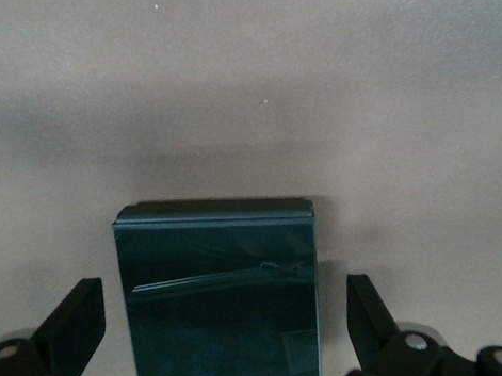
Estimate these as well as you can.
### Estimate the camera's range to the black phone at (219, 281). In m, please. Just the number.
0.138

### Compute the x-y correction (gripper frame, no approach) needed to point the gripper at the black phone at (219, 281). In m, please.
0.001 to the left; 0.013 up

